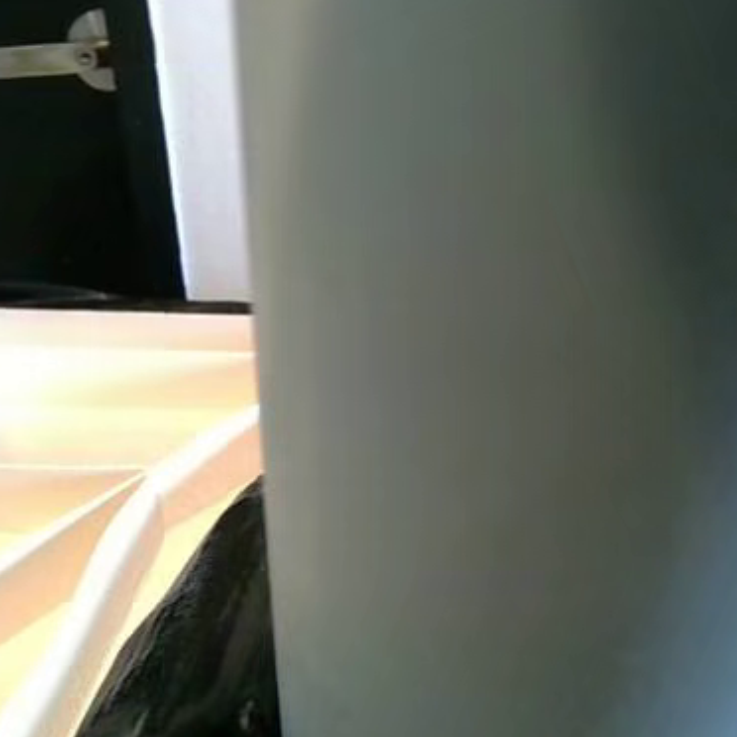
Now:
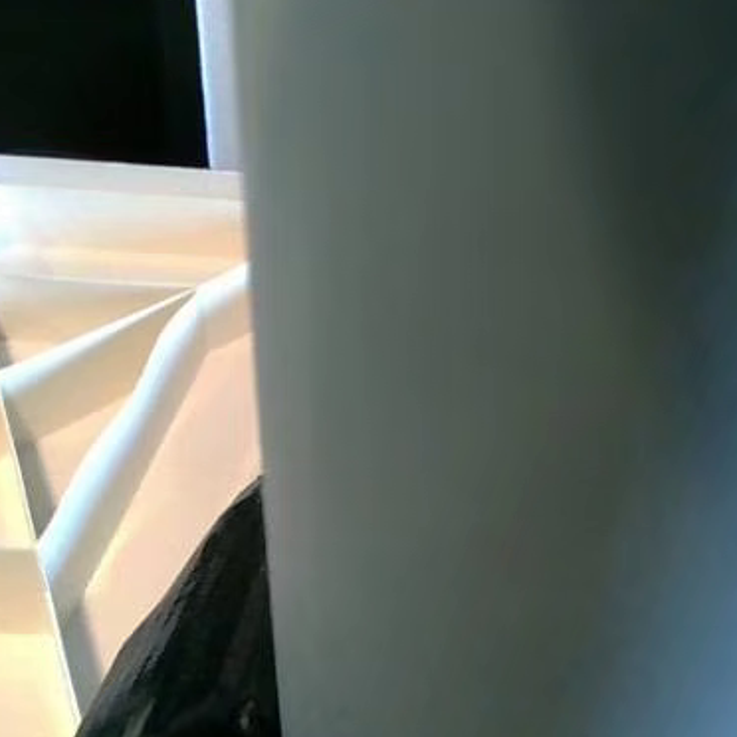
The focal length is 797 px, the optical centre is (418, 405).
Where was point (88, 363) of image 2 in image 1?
[19, 580]
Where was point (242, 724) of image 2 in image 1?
on the gripper
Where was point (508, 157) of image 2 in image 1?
out of view
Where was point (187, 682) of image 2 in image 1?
on the gripper
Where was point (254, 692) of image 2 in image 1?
on the gripper
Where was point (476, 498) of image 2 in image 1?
out of view
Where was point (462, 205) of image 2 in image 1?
out of view
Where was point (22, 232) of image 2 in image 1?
out of view
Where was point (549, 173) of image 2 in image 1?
out of view
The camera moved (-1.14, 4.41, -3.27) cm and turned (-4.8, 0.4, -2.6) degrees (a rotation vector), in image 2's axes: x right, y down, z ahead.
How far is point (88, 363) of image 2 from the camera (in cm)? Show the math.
Match in image 1: (19, 580)
Lens distortion: small
With the camera's turn undone = (19, 580) rotated by (4.8, -0.4, 2.6) degrees = (12, 494)
Parallax in y = 494 - 363 = 131 px
Pixels from centre = 494 - 405 = 89 px
Depth = (focal length × move down - pixels from centre × move ahead) / parallax = (797 × 4.41 - 89 × (-3.27)) / 131 = (3514.77 - (-291.03)) / 131 = 3805.8 / 131 = 29.1 cm
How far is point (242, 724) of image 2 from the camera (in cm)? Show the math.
Match in image 1: it moves with the camera, so can't triangulate
Depth ≈ 6.0 cm
